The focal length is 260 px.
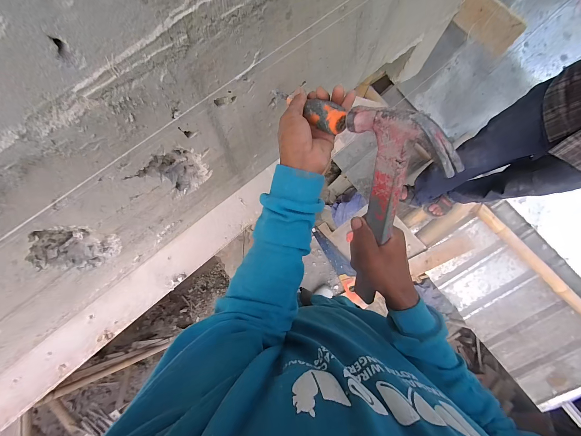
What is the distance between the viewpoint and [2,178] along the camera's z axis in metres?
0.244

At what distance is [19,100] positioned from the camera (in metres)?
0.214

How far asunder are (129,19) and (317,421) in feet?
1.158

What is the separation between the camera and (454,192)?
1.291 metres

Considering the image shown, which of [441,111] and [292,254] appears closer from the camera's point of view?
[292,254]

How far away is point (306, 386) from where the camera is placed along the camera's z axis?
0.211 meters

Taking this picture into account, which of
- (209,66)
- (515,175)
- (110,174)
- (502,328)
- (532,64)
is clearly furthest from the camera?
(502,328)

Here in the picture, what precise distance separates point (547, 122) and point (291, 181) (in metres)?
0.886

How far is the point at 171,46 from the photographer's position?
0.839 ft

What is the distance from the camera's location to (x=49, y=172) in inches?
10.78

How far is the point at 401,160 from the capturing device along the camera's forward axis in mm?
264

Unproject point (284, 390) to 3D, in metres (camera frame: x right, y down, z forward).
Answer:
(-0.005, 0.139, 0.207)

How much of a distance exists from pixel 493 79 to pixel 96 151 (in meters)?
1.745

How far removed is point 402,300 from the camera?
0.323 m

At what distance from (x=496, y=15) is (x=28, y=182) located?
3.535ft

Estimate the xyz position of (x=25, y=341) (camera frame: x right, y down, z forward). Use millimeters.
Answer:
(-505, 236, 491)

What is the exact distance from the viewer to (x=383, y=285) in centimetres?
32.8

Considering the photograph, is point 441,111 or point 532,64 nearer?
point 532,64

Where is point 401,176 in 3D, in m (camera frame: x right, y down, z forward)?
(0.119, -0.044, 0.276)

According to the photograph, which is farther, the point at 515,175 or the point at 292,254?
the point at 515,175

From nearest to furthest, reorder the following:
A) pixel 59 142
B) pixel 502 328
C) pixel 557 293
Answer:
pixel 59 142 → pixel 557 293 → pixel 502 328

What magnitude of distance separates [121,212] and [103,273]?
0.605ft

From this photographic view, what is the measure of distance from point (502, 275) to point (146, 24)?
2071 millimetres
